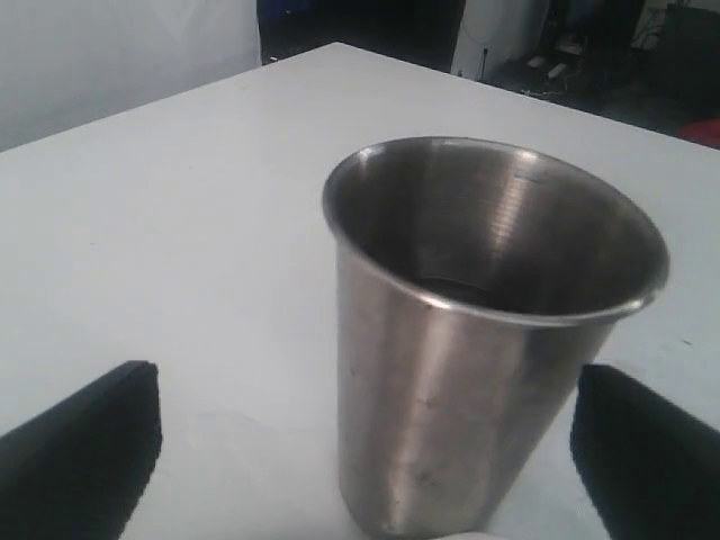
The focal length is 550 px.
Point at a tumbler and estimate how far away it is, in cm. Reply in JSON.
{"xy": [484, 339], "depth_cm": 11.5}
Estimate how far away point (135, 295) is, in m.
0.280
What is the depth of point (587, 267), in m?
0.160
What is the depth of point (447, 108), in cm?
53.8
